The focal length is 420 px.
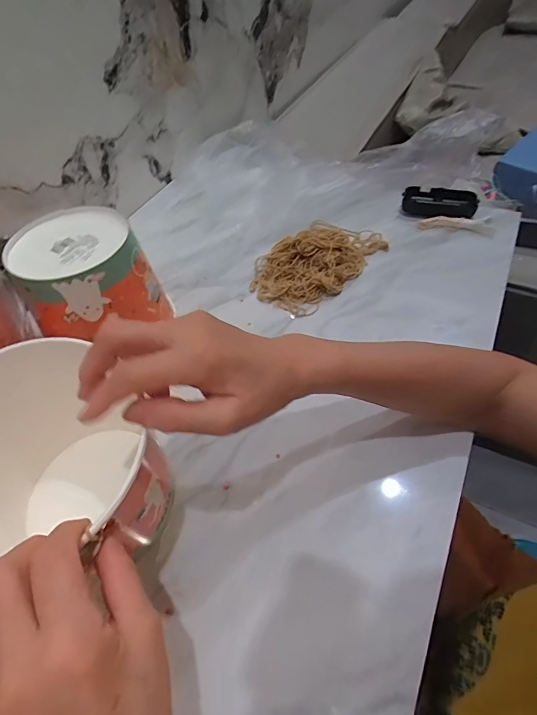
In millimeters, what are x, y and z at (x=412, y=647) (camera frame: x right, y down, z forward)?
(111, 223, 320)

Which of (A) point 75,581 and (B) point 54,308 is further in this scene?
(B) point 54,308

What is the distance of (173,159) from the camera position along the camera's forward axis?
30.26 inches

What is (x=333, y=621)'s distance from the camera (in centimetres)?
33.2

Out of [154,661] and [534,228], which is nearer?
[154,661]

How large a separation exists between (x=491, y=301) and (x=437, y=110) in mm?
905

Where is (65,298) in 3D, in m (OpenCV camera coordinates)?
(-0.201, -0.059, 0.415)

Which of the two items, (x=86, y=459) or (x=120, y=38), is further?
(x=120, y=38)

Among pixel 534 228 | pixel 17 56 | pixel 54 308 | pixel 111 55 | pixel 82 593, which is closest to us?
pixel 82 593

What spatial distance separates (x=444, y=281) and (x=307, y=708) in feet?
1.616

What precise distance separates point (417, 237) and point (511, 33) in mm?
1810

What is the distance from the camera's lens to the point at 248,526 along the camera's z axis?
0.380 metres

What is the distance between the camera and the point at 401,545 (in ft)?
1.207

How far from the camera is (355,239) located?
63.0cm

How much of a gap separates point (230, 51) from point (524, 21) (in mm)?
1640

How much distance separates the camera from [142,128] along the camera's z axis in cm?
69.8

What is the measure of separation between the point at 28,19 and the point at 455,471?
72.0cm

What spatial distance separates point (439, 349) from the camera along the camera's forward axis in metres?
0.379

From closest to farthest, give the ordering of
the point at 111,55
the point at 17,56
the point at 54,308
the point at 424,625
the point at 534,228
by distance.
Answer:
the point at 424,625 → the point at 54,308 → the point at 17,56 → the point at 111,55 → the point at 534,228

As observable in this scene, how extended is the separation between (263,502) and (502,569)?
346mm

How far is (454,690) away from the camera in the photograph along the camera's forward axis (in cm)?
28.6

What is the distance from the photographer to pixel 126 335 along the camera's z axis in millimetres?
255

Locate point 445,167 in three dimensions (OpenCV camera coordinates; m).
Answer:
(0.349, -0.374, 0.821)
